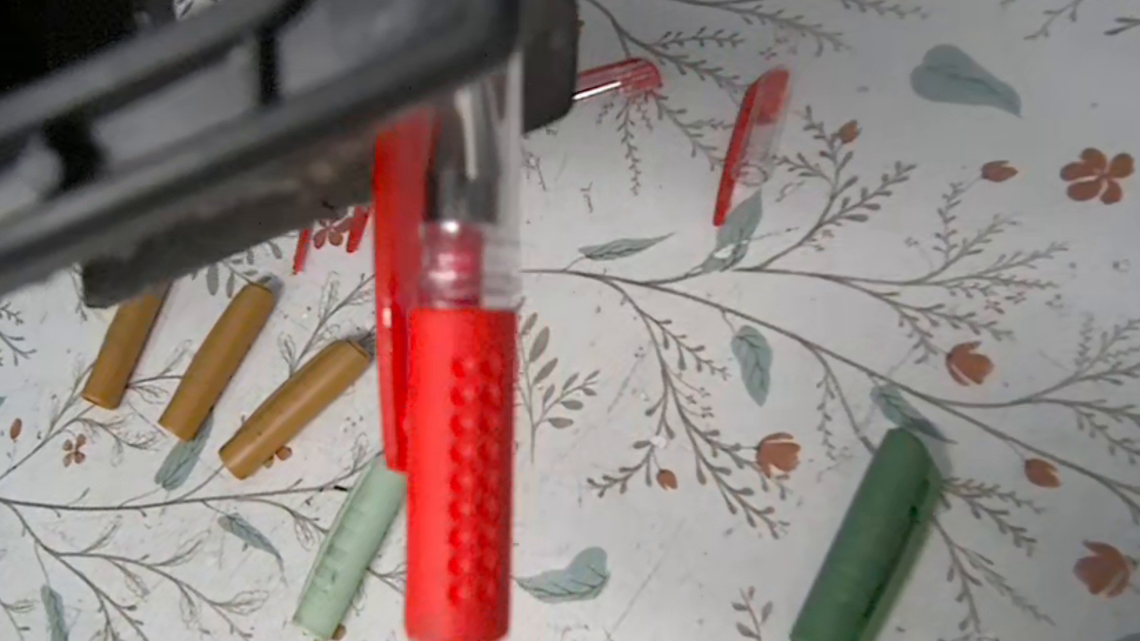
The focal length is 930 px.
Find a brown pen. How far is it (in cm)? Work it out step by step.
Pixel: (328, 372)
Edges: (226, 467), (359, 345)
Size in the image = sqrt((359 - 226)**2 + (467 - 345)**2) = 180 px
True size ~ 5.8 cm
Depth = focal length * true size / size in the image = 930 * 5.8 / 180 = 30.0 cm
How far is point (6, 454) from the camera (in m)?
0.359
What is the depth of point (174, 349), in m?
0.346
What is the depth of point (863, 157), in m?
0.275
